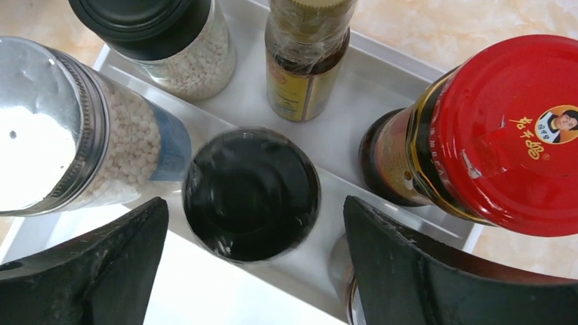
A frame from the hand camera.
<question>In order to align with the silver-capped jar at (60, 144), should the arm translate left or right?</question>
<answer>left</answer>
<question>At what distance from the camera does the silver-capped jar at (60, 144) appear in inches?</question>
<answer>3.9</answer>
